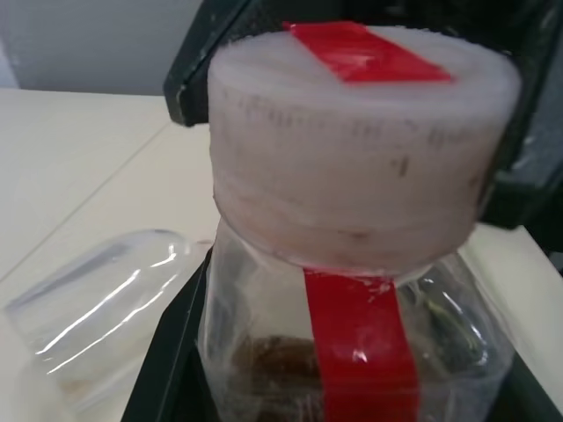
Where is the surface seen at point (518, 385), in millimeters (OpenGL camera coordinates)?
(42, -30, -60)

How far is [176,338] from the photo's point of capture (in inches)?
2.51

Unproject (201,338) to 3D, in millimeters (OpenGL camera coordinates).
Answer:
(-15, -23, -65)

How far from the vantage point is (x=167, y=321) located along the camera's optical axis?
6.8cm

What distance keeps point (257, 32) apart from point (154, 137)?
1.338ft

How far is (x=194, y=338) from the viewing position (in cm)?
6.4

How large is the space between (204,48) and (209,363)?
0.184 feet

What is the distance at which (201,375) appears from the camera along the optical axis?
2.47 inches

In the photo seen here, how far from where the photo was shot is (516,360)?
63mm

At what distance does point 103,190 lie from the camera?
13.40 inches

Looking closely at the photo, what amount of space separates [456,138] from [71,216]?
1.080ft

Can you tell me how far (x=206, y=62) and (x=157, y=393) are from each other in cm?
5.6

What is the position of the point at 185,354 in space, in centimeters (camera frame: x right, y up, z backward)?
(-1.7, -2.5, -6.1)

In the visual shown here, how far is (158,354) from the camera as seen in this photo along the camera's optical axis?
61 mm

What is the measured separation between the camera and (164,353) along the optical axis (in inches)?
2.42

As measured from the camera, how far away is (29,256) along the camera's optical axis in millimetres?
260
